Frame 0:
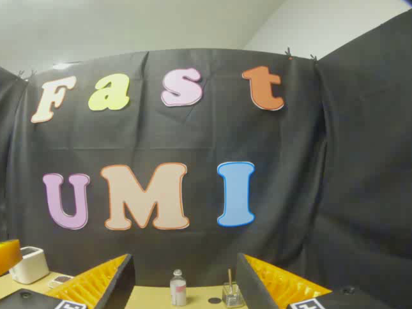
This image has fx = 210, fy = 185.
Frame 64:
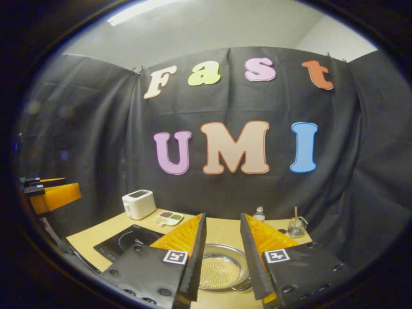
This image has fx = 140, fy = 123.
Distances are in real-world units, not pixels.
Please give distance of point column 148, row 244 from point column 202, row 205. ~47.1 cm
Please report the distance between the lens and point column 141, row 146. ~98.0 cm
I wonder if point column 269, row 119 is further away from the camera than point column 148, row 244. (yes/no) Yes
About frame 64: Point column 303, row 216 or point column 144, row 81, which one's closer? Point column 303, row 216
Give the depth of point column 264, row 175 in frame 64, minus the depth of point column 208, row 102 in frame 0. -25.0 cm
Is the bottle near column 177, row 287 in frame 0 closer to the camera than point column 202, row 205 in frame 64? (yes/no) Yes
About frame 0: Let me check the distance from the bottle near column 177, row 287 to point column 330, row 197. ~81.0 cm
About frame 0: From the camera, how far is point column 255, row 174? ~90.3 cm
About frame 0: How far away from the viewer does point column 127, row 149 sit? ~87.6 cm
